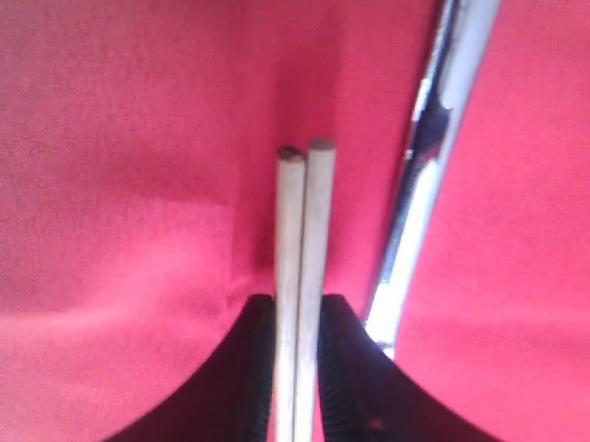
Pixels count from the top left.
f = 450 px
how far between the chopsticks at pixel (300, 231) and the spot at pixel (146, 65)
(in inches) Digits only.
2.0
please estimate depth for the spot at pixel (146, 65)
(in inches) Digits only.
3.9
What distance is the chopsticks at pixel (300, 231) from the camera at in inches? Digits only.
4.1
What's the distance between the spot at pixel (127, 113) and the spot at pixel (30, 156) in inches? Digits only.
1.1
